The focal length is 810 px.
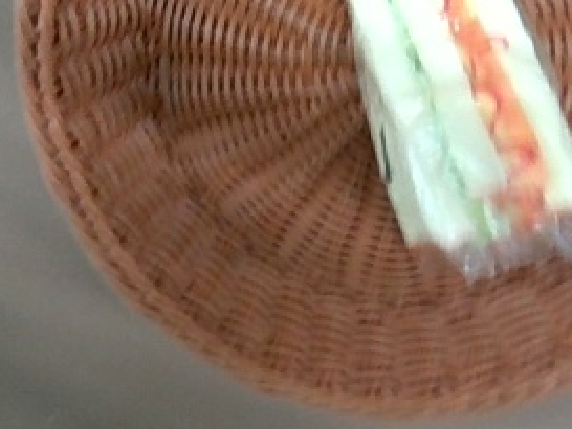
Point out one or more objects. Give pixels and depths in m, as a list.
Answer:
- reddish-brown woven basket [160,134]: 0.354 m
- sandwich [462,72]: 0.250 m

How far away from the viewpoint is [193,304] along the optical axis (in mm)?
348

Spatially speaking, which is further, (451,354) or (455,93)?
(451,354)

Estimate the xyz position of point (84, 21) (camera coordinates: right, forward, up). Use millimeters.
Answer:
(-77, 315, 74)

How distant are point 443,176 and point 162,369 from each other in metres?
0.225

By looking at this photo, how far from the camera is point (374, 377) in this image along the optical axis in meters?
0.356

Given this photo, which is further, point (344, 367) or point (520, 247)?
point (344, 367)

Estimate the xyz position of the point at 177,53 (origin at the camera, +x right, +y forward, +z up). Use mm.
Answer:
(-45, 341, 67)

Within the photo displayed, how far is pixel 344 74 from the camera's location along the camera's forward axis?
1.112ft

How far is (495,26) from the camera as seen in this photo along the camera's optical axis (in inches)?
10.06

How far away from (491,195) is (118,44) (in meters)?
0.175

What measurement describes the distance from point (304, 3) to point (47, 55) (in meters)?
0.103

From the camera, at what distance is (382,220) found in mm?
360

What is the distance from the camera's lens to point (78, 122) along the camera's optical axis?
0.321 metres

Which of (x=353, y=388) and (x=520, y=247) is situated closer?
(x=520, y=247)

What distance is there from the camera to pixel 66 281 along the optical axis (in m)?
0.403

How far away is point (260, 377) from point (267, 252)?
2.27 inches

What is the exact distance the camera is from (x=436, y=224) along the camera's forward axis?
0.232 metres
